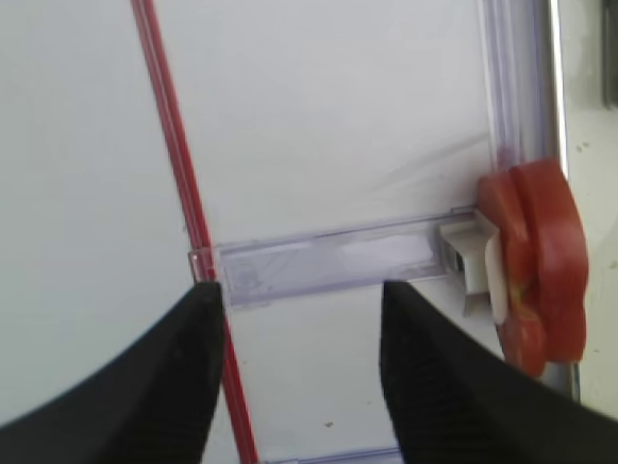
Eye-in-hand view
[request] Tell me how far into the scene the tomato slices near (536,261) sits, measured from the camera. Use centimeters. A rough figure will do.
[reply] 21 cm
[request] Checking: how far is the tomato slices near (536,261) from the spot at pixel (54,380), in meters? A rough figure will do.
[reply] 0.27 m
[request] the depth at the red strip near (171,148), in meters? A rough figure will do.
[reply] 0.27 m
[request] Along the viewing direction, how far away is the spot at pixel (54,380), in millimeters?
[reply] 312 mm
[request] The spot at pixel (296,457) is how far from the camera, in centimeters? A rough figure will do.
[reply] 32 cm
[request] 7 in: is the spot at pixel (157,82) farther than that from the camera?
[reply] yes
